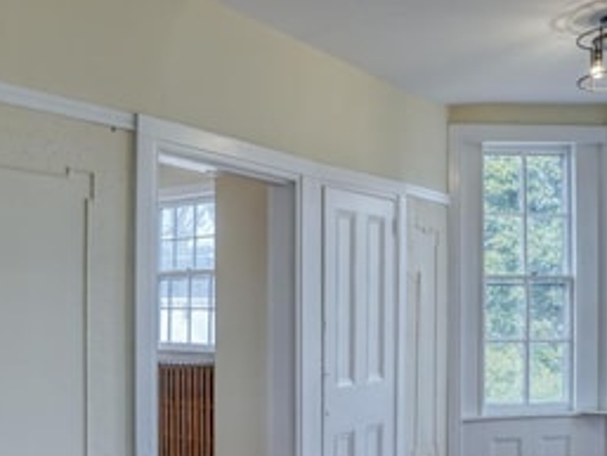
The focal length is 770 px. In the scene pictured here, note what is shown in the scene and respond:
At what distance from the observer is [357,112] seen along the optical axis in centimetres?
452

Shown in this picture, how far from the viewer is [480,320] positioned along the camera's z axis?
5.34 metres

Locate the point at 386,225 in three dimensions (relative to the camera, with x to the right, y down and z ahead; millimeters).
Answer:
(497, 0, 4672)

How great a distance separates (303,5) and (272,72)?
0.39 metres

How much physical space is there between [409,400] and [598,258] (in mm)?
1803

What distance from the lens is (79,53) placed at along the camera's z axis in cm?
297

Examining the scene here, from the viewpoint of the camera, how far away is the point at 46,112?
2.84 metres

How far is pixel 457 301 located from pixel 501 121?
4.25 feet

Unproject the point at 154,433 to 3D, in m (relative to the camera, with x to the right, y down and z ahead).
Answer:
(-0.62, 0.86, 3.11)

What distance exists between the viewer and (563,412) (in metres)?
5.39

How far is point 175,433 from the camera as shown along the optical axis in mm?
5911

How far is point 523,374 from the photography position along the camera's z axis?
17.7 ft

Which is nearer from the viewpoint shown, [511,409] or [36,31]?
[36,31]

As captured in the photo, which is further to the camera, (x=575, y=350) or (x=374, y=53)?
(x=575, y=350)

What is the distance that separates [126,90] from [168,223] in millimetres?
3607

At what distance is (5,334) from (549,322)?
3990mm

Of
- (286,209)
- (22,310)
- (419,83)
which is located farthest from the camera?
(419,83)

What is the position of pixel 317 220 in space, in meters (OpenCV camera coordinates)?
(0.07, -0.03, 4.08)

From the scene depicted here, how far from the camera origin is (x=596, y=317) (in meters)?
5.43

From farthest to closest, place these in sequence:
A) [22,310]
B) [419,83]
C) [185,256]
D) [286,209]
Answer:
[185,256] → [419,83] → [286,209] → [22,310]

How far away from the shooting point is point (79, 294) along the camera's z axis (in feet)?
9.44

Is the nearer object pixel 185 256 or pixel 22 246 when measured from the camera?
pixel 22 246

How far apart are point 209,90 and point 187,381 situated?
3.00m
